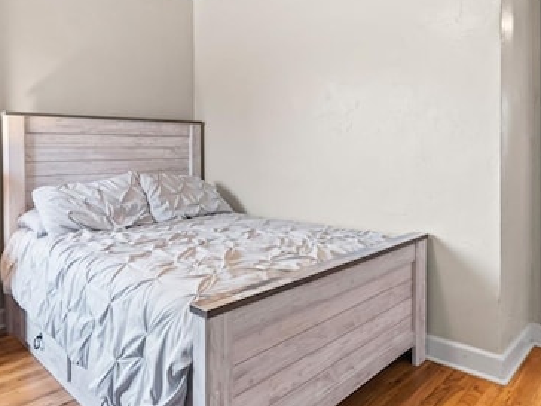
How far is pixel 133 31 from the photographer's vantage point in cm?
355

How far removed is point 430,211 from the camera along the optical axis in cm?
249

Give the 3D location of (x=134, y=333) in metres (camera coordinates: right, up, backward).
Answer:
(-0.48, -0.46, -1.64)

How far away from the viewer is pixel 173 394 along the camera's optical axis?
146cm

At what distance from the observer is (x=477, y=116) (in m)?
2.26

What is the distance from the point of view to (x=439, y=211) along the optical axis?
8.06 feet

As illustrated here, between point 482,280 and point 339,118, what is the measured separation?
1.28 meters

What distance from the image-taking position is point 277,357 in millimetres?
1647

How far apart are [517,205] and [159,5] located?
3.13 meters

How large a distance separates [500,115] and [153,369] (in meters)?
1.94

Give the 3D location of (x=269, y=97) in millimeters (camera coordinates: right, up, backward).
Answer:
(-5, 813, -3362)

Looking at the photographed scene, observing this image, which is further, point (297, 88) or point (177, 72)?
point (177, 72)

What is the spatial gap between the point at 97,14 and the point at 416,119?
8.23 ft

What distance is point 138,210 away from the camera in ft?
9.91

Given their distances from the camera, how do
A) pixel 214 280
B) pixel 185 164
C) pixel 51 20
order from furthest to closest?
pixel 185 164
pixel 51 20
pixel 214 280

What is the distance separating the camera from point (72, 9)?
3.20 m

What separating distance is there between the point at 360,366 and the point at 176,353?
3.15ft

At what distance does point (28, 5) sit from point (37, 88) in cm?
57

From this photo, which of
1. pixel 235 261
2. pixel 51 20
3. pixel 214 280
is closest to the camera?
pixel 214 280

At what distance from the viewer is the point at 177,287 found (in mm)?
1645

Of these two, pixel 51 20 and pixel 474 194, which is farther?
pixel 51 20

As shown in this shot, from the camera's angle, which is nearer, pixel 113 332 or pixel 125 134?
pixel 113 332

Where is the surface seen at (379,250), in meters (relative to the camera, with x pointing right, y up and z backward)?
(0.51, -0.22, -2.09)
